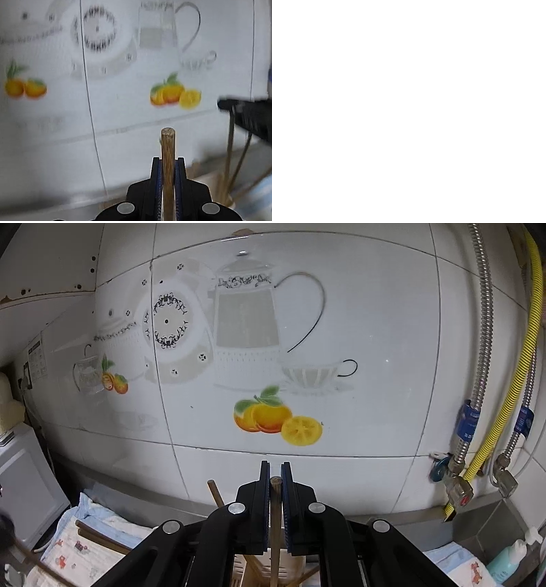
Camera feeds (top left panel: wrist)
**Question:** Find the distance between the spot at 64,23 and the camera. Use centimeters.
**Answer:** about 28.7 cm

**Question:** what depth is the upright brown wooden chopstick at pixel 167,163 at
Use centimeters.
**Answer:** about 12.0 cm

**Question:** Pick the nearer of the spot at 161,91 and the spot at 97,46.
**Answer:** the spot at 97,46

